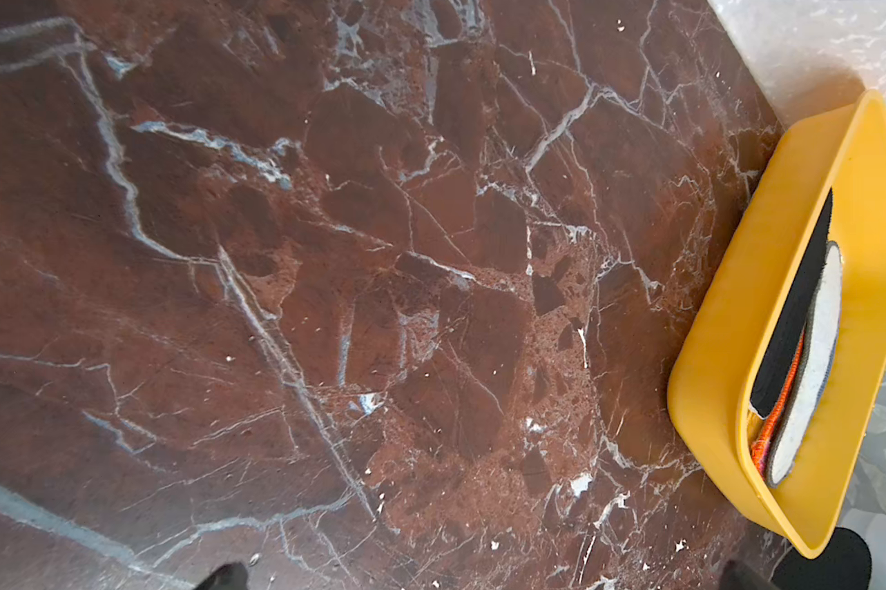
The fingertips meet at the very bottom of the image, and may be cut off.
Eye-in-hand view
left or right from the gripper to the mid-floor black insole @ (775, 370): right
the yellow box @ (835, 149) horizontal side vs hand: right
the yellow box forward offset from fingertips along the gripper's pointing direction (inches): 13
camera-to-mid-floor black insole @ (775, 370) distance (inches): 16
